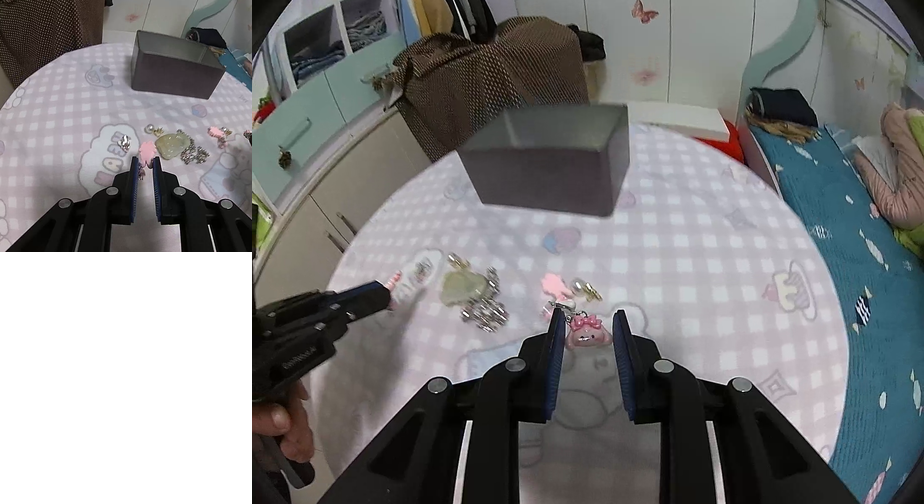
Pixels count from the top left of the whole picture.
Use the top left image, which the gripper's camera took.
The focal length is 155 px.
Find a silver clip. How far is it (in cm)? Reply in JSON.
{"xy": [125, 142], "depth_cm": 17.7}
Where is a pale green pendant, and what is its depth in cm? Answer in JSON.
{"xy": [171, 145], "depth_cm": 18.0}
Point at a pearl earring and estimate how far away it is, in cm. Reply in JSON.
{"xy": [149, 128], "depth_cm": 19.6}
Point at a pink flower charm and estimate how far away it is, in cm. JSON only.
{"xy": [147, 151], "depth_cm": 16.7}
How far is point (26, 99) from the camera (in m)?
0.180
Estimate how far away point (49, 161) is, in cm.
14.0
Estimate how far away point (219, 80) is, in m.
0.227
